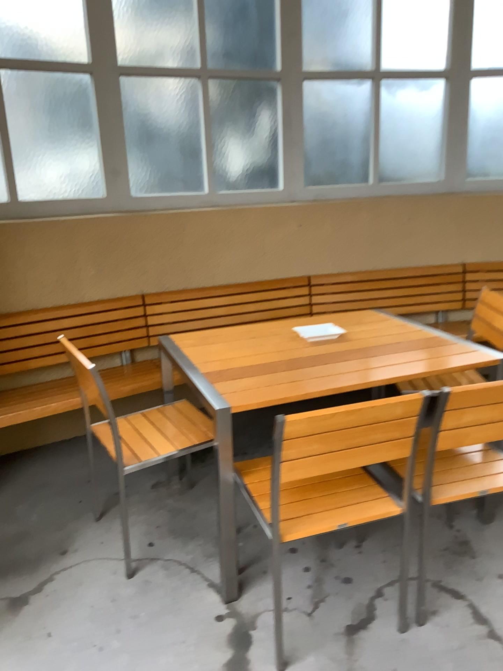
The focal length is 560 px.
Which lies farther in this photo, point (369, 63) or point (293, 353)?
point (369, 63)

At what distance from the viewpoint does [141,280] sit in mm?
3215

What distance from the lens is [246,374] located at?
1974 mm

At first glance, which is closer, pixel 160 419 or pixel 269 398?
pixel 269 398

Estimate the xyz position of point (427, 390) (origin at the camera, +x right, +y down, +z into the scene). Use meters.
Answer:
(0.54, 0.19, 1.70)

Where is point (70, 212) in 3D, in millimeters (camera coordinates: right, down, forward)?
(-960, -619, 2969)

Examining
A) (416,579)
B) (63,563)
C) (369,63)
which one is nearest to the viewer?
(416,579)

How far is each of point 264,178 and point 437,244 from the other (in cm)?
124

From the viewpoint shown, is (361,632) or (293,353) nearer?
(361,632)

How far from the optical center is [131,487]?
2.60 metres

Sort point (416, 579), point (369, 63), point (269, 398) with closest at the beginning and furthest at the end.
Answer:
point (269, 398) → point (416, 579) → point (369, 63)

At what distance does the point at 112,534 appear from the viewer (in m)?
2.29

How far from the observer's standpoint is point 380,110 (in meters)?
3.62

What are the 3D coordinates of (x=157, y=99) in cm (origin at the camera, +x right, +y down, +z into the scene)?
(-54, -132, 321)

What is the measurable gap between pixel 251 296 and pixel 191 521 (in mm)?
1498

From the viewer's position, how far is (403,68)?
357 centimetres

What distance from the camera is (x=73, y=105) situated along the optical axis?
9.85 feet

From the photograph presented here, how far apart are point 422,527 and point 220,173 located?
2.42 metres

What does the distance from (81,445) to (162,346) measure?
1164 millimetres

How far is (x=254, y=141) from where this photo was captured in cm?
348

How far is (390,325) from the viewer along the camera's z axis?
2.57 m

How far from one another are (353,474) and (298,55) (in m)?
2.64

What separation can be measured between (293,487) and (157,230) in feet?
6.21
